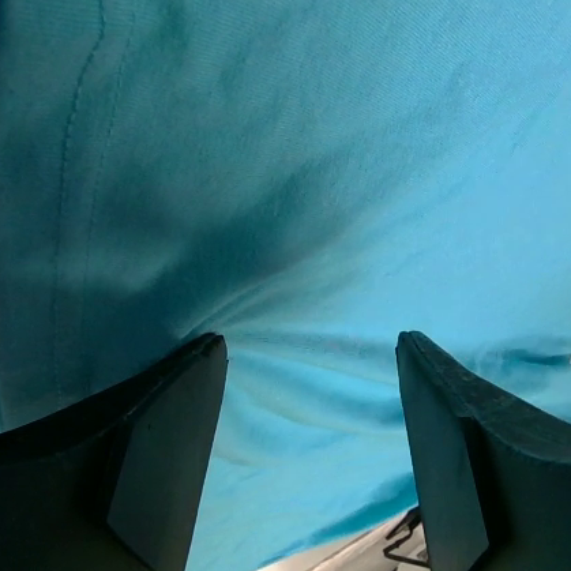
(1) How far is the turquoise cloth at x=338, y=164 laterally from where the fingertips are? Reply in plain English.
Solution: Just about 1 centimetre to the right.
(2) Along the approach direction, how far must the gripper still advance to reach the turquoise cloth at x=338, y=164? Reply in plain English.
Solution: About 3 centimetres along the axis.
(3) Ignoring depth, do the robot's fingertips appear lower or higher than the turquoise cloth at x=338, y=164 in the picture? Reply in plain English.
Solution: In the picture, the robot's fingertips appear lower than the turquoise cloth at x=338, y=164.
